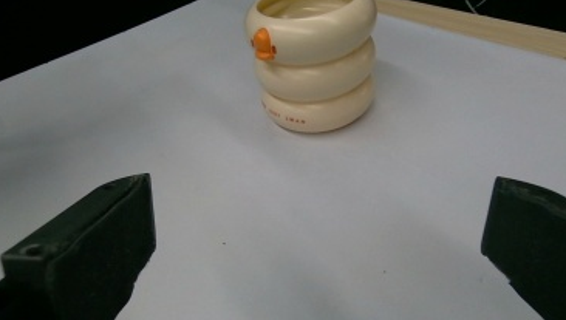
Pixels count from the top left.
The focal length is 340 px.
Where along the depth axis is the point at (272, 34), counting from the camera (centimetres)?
23.4 cm
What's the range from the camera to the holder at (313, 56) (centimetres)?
23.7 cm
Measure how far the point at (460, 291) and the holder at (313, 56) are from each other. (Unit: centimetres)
17.3 cm
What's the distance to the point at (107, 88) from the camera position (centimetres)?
42.2 cm
